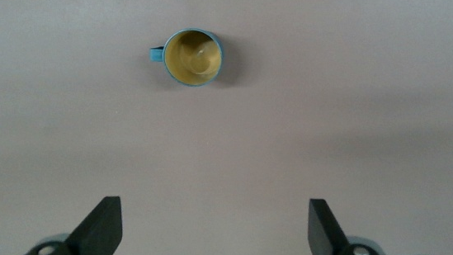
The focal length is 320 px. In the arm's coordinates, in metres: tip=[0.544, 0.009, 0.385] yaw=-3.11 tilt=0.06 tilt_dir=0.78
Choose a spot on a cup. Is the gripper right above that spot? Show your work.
Cup: pixel (191, 55)
Going straight down, the gripper lands at: (240, 88)
Gap right in the image ≈ -0.081 m
Gap up in the image ≈ 0.058 m
Image right, in the arm's axes = (cos(yaw), sin(yaw)) = (cos(-3.11), sin(-3.11)) = (-1.000, -0.032)
Image up, in the arm's axes = (-sin(yaw), cos(yaw)) = (0.032, -1.000)
Move = gap right × image right + gap up × image up = -0.081 × (-1.000, -0.032) + 0.058 × (0.032, -1.000) = (0.083, -0.055) m
New position = tip + move = (0.544, 0.009) + (0.083, -0.055) = (0.627, -0.046) m
Length of the move = √(0.083² + (-0.055)²) = 0.100 m
Lined up (within 0.02 m)? 0.100 ≥ 0.02, so no
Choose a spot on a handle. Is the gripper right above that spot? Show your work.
Handle: pixel (157, 53)
Going straight down, the gripper lands at: (240, 88)
Gap right in the image ≈ -0.116 m
Gap up in the image ≈ 0.066 m
Image right, in the arm's axes = (cos(yaw), sin(yaw)) = (cos(-3.11), sin(-3.11)) = (-1.000, -0.032)
Image up, in the arm's axes = (-sin(yaw), cos(yaw)) = (0.032, -1.000)
Move = gap right × image right + gap up × image up = -0.116 × (-1.000, -0.032) + 0.066 × (0.032, -1.000) = (0.118, -0.062) m
New position = tip + move = (0.544, 0.009) + (0.118, -0.062) = (0.662, -0.053) m
Length of the move = √(0.118² + (-0.062)²) = 0.133 m
Lined up (within 0.02 m)? 0.133 ≥ 0.02, so no
